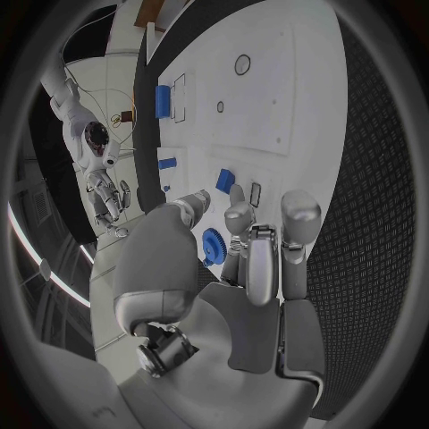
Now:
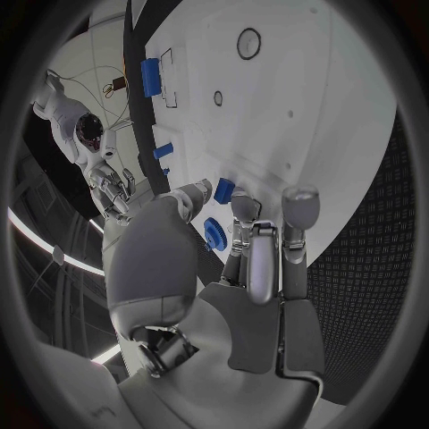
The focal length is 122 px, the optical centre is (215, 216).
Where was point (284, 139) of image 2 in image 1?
[272, 121]
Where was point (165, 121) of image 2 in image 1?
[170, 141]
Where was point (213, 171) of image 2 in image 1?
[214, 171]
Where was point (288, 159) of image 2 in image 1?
[277, 135]
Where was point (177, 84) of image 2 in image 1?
[185, 104]
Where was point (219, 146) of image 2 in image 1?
[219, 146]
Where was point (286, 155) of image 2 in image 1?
[275, 132]
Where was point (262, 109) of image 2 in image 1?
[253, 105]
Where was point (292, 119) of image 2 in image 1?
[275, 104]
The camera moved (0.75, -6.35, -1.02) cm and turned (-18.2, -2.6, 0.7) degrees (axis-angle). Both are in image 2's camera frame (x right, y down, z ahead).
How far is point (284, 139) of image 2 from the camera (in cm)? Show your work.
Same point in image 1: (272, 121)
Lens distortion: too large to triangulate
Depth by eye ~ 8.8 cm
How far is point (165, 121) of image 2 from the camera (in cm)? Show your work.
Same point in image 1: (170, 141)
Lens distortion: too large to triangulate
Depth by eye ~ 23.3 cm
